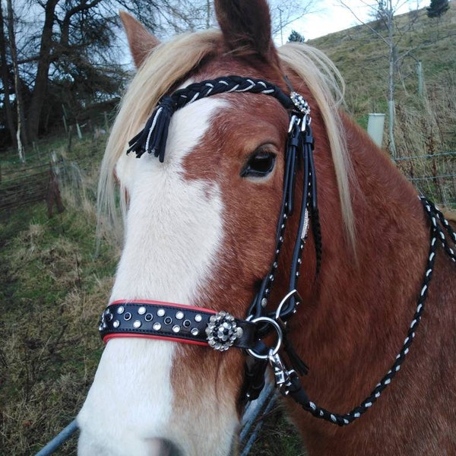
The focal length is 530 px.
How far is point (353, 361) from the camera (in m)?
0.823
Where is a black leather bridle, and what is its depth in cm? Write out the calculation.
Position in the image: (256, 313)
Edge pixels: (242, 395), (256, 80)
Apparent size = √((256 − 242)² + (395 − 80)²) = 315 px
Actual size ≈ 39.4 cm
Distance = focal length × actual size ÷ apparent size = 530 × 39.4 ÷ 315 = 66.3 cm
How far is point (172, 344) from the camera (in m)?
0.602
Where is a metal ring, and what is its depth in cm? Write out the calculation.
Position in the image: (277, 343)
Edge pixels: (264, 359), (272, 319)
Apparent size = √((272 − 264)² + (359 − 319)²) = 41 px
Actual size ≈ 5.1 cm
Distance = focal length × actual size ÷ apparent size = 530 × 5.1 ÷ 41 = 65.9 cm
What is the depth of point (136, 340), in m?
0.596
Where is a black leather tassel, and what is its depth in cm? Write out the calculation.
Position in the image: (154, 131)
Edge pixels: (139, 157), (172, 99)
Apparent size = √((172 − 139)² + (157 − 99)²) = 67 px
Actual size ≈ 8.5 cm
Distance = focal length × actual size ÷ apparent size = 530 × 8.5 ÷ 67 = 67.2 cm
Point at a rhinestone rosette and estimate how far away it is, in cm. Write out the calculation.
Position in the image: (223, 331)
Edge pixels: (220, 350), (224, 311)
Apparent size = √((224 − 220)² + (350 − 311)²) = 39 px
Actual size ≈ 4.6 cm
Distance = focal length × actual size ÷ apparent size = 530 × 4.6 ÷ 39 = 62.5 cm
